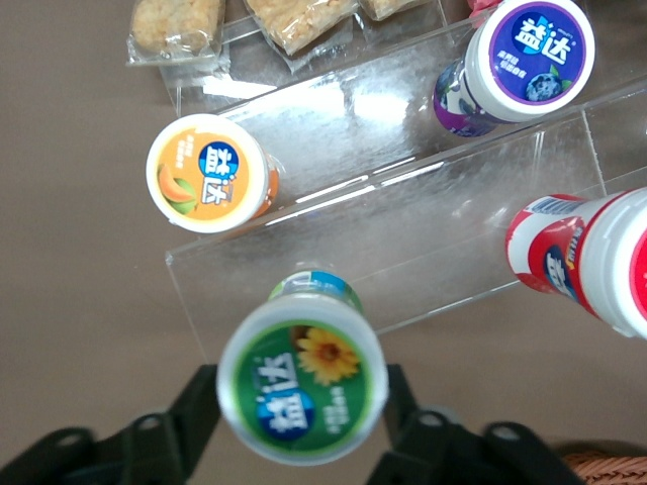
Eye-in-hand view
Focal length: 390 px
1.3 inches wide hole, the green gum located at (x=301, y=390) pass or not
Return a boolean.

false

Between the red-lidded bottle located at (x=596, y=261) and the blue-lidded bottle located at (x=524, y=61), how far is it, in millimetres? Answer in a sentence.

The red-lidded bottle located at (x=596, y=261) lies at a distance from the blue-lidded bottle located at (x=524, y=61) of about 99 millimetres.

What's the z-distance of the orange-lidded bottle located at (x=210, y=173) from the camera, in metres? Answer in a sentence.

The orange-lidded bottle located at (x=210, y=173) appears at a camera distance of 0.177 metres.

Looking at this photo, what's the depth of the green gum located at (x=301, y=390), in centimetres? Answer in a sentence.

The range from the camera to the green gum located at (x=301, y=390) is 12.3 centimetres.

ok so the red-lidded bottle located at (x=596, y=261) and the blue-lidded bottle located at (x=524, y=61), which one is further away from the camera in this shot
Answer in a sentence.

Between the red-lidded bottle located at (x=596, y=261) and the blue-lidded bottle located at (x=524, y=61), the more distant from the lens is the blue-lidded bottle.

